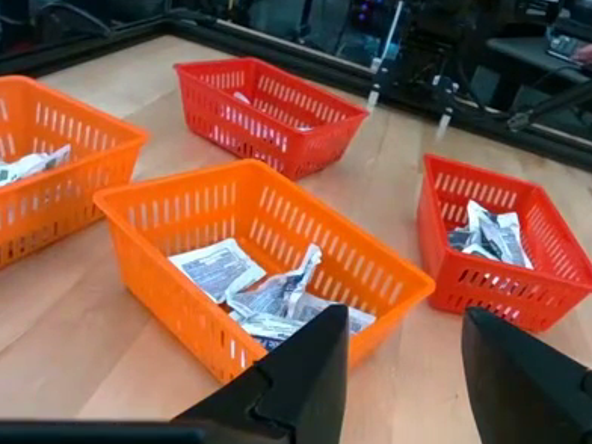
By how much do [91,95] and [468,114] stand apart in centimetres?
48.7

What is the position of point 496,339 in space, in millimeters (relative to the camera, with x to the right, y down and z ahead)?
(37, 22, 86)

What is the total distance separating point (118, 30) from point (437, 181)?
46.0 centimetres

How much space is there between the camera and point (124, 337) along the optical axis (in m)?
0.266

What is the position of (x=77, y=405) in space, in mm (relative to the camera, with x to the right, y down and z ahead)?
(-97, 83, 227)

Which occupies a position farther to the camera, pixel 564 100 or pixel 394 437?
pixel 564 100

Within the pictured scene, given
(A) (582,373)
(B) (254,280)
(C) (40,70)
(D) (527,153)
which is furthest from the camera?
(D) (527,153)

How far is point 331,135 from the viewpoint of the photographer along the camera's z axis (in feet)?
1.487

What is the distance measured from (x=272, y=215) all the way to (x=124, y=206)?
0.307 feet

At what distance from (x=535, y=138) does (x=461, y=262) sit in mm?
480

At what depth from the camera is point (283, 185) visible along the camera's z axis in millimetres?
318

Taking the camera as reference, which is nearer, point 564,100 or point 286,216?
point 286,216

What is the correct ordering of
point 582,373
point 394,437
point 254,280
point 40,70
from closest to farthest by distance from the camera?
point 582,373
point 394,437
point 254,280
point 40,70

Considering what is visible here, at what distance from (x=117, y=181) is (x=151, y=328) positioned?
11.3cm

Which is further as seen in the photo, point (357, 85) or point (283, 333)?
point (357, 85)

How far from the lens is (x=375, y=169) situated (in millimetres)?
509

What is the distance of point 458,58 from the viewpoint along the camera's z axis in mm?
663

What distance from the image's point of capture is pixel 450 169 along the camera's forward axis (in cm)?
42.4

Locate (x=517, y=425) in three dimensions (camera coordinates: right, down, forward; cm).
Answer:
(3.7, 3.4, 7.6)

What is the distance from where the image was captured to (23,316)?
26.5 cm

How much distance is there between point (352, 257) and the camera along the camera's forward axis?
293mm

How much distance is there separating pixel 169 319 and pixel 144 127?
257 millimetres

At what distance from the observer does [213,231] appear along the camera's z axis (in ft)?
1.082
